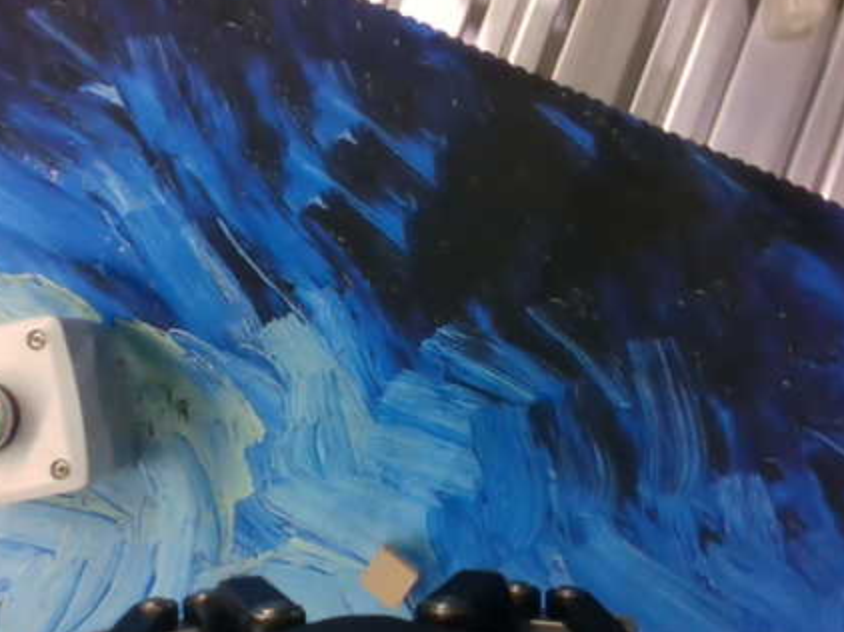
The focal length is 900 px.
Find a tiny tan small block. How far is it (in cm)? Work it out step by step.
Pixel: (391, 577)
Endpoints: (370, 563), (407, 592)
Span in pixels = √((407 - 370)² + (592 - 563)²) = 47 px
True span ≈ 2.1 cm
Depth = focal length · true span / span in pixels = 900 · 2.1 / 47 = 40.2 cm
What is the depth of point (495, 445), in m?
0.409
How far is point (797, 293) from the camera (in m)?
0.410
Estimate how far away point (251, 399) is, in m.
0.411
